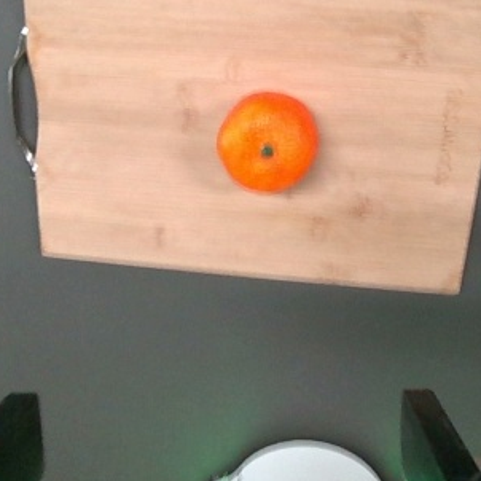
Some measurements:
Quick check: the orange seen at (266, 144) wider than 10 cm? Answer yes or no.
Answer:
No
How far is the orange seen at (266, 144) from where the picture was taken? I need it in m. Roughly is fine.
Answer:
0.39 m
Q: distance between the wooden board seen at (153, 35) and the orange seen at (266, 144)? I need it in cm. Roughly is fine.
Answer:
12 cm
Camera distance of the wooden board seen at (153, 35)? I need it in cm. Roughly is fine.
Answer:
43 cm
